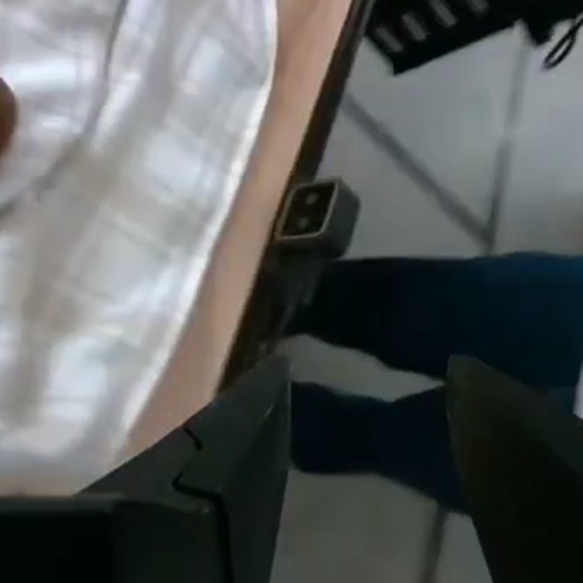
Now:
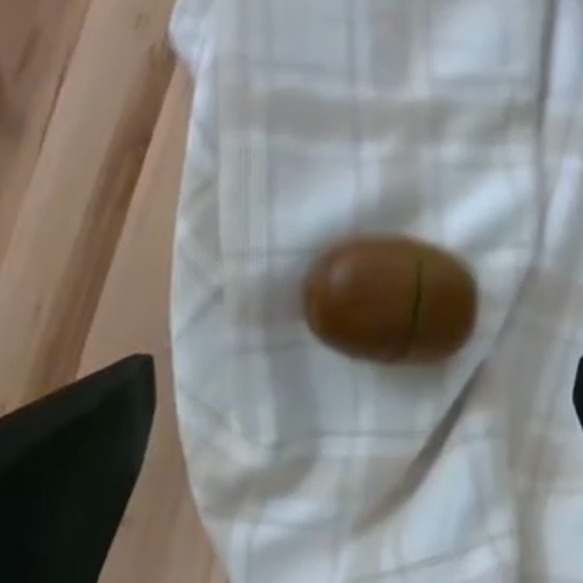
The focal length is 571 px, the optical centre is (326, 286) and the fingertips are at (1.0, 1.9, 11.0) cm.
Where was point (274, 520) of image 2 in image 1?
out of view
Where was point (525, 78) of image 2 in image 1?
out of view
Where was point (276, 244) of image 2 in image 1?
out of view
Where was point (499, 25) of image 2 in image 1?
out of view
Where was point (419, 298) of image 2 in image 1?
out of view
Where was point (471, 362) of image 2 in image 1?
[3, 192]
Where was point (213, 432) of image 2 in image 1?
out of view
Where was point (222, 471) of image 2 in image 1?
out of view
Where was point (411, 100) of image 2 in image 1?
out of view
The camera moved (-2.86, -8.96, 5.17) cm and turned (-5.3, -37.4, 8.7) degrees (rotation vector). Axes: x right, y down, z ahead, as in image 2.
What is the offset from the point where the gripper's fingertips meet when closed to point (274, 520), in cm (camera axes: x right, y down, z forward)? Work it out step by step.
Same point in image 1: out of view, so can't triangulate
Depth by eye: about 24.2 cm
Right of the camera = (x - centre x) * depth / focal length = (274 - 326) * 24.2 / 571 = -2.2 cm
Down from the camera = (y - centre y) * depth / focal length = (520 - 286) * 24.2 / 571 = 9.9 cm
Offset = (right, down, depth) - fingertips = (-2.2, 9.9, 24.2) - (1.0, 1.9, 11.0) = (-3.2, 8.0, 13.2) cm
Between the fingers? no
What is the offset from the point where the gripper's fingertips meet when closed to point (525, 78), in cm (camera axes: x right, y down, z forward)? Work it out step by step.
Same point in image 1: out of view, so can't triangulate
Depth by eye: about 26.1 cm
Right of the camera = (x - centre x) * depth / focal length = (525 - 326) * 26.1 / 571 = 9.1 cm
Down from the camera = (y - centre y) * depth / focal length = (78 - 286) * 26.1 / 571 = -9.5 cm
Offset = (right, down, depth) - fingertips = (9.1, -9.5, 26.1) - (1.0, 1.9, 11.0) = (8.1, -11.4, 15.1) cm
Between the fingers? no
